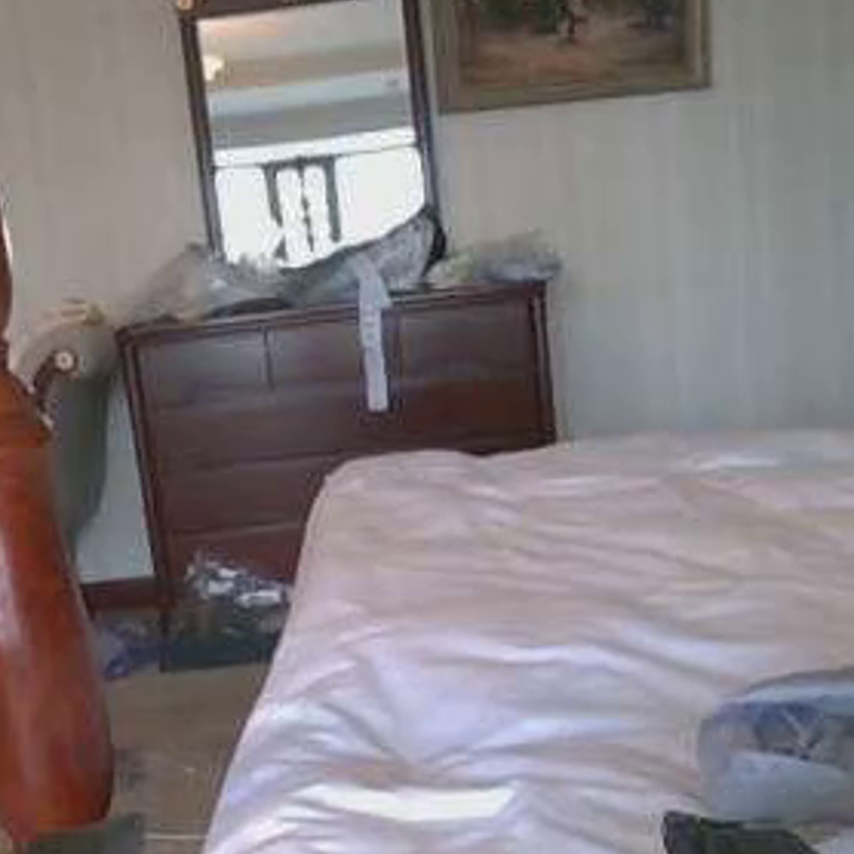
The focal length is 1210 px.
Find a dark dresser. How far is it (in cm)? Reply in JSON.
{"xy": [247, 407], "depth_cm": 335.5}
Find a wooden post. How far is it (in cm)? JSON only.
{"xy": [35, 714], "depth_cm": 82.0}
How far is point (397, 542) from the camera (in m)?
1.32
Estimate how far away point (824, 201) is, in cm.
368.1
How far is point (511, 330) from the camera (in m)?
3.29
